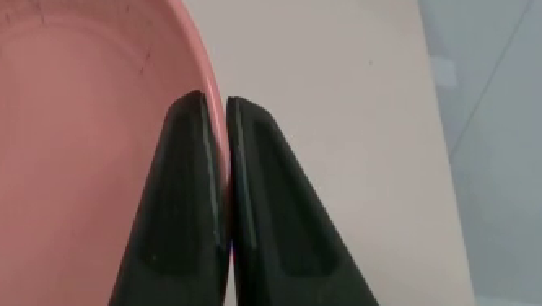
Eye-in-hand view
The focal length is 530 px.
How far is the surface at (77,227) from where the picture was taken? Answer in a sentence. The surface at (77,227) has a depth from the camera of 150 millimetres.
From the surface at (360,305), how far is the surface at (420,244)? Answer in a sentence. The real-world distance between the surface at (360,305) and the surface at (420,244) is approximately 393 millimetres.
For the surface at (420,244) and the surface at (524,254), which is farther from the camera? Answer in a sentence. Between the surface at (420,244) and the surface at (524,254), the more distant from the lens is the surface at (524,254).
